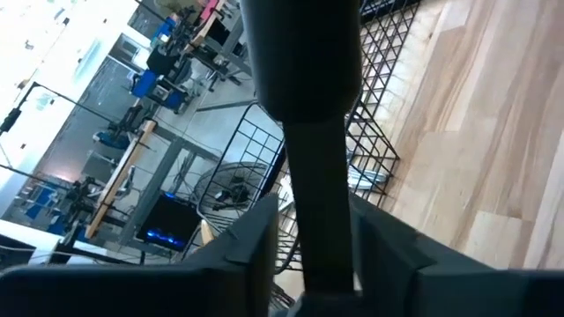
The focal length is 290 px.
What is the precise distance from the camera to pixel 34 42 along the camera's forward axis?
350.1 centimetres

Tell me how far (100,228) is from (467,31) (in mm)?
3608

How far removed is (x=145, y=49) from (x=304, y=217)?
15.515 ft

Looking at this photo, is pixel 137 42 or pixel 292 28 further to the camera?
pixel 137 42

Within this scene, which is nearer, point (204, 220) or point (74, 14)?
point (204, 220)

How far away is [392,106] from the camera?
431mm

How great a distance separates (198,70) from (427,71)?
16.086ft

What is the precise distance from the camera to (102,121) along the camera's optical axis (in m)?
3.588

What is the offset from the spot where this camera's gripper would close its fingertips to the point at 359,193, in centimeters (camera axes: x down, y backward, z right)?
(2.7, -29.2, 9.7)

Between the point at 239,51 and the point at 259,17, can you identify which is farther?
the point at 239,51

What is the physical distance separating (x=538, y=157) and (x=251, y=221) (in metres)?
0.304

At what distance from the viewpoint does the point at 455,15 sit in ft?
1.373

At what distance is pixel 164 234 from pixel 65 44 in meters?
2.857

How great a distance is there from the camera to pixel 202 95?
5304 mm

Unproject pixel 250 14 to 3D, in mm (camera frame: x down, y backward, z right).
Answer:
(-33, -65, -8)

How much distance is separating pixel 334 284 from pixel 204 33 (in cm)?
368.9

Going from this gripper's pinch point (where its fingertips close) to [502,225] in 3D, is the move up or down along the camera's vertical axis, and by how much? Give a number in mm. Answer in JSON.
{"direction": "down", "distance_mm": 40}

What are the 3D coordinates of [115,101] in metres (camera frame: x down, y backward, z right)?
(-0.826, -3.952, -2.360)

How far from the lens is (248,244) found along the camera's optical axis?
0.220 ft

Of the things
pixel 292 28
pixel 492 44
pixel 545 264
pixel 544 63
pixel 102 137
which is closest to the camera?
pixel 292 28

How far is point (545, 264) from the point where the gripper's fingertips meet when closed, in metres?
0.238

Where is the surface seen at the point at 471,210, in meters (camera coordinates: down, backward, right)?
(0.050, -0.282, 0.188)

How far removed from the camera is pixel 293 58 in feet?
0.207

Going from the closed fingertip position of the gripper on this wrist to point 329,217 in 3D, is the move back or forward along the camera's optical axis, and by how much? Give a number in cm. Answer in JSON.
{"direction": "back", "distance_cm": 3.2}

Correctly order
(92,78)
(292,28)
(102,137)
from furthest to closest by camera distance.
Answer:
(92,78)
(102,137)
(292,28)

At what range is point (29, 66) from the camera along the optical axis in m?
3.498

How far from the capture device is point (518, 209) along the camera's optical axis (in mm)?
254
